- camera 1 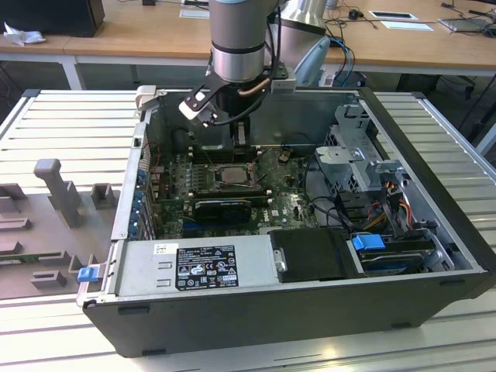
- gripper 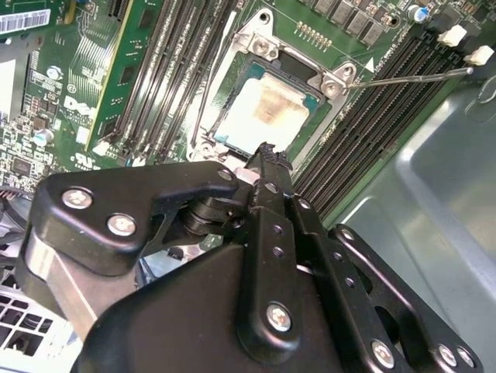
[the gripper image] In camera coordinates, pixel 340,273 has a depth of 86 mm.
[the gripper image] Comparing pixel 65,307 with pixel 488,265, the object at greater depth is pixel 488,265.
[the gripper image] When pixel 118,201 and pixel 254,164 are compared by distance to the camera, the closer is pixel 118,201.
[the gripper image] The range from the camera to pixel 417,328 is 88 mm.
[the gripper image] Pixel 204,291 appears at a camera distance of 67 mm.
